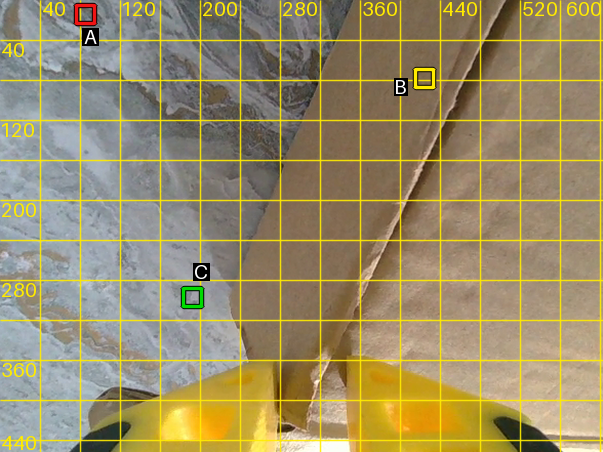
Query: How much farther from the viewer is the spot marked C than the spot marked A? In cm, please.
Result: about 3.9 centimetres
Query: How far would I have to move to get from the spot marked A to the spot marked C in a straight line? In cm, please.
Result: about 8.2 centimetres
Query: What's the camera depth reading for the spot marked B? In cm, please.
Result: about 8.0 centimetres
